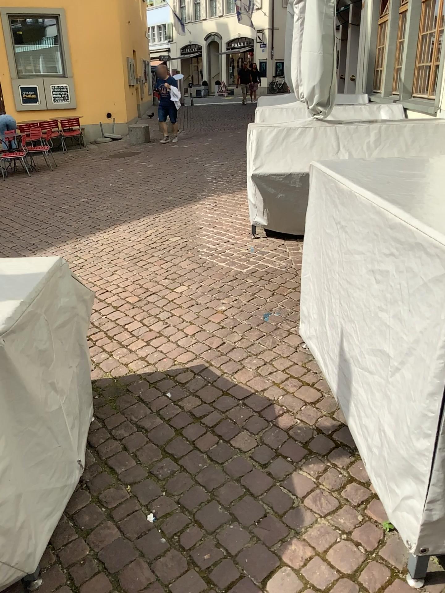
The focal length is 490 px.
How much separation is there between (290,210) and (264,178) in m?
0.35

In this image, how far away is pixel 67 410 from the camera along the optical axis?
69.7 inches

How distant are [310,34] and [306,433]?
11.3 feet

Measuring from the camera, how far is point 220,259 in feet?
13.3

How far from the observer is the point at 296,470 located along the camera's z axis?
1.89m

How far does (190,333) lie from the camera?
2.96 m

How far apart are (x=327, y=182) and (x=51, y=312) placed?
1.24 m

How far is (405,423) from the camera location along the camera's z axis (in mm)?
1368

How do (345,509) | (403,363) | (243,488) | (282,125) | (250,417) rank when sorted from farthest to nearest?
(282,125) → (250,417) → (243,488) → (345,509) → (403,363)

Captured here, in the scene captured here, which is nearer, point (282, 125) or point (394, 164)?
point (394, 164)

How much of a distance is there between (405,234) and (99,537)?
142 centimetres

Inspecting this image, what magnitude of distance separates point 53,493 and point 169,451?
0.54 metres

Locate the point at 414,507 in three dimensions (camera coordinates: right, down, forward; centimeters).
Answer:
(54, 61, 138)

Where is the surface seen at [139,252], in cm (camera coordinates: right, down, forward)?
(-74, -34, 443)

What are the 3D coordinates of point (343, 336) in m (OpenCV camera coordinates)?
(0.49, 0.18, 1.98)

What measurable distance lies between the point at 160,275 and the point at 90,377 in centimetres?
139

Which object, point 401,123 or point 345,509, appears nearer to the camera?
point 345,509

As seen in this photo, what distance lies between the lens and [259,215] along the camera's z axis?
169 inches

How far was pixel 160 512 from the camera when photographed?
1.78 meters

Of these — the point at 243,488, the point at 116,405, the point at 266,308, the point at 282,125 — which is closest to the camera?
the point at 243,488

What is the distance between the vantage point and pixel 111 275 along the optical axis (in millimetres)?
4012

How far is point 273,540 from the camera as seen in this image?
1.63 m

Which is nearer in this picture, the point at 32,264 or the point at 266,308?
the point at 32,264
